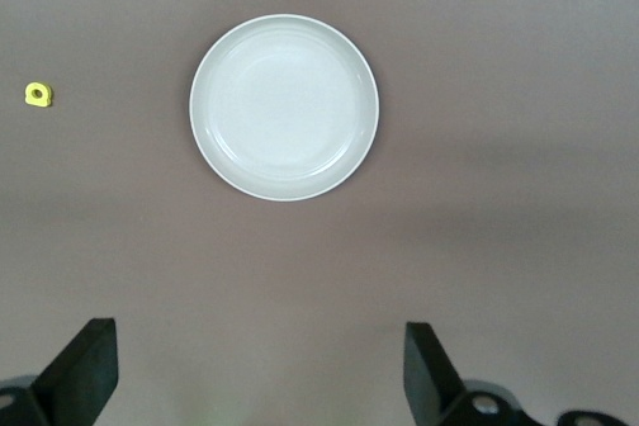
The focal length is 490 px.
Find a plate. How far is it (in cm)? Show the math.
Pixel: (284, 95)
Endpoints: (190, 107), (378, 107)
Span in pixels = 378 - 190 = 188 px
Actual span ~ 19.8 cm
Depth = focal length * actual span / span in pixels = 490 * 19.8 / 188 = 51.6 cm
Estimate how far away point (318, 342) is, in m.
0.614
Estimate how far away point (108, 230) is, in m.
0.576
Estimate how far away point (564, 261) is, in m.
0.582
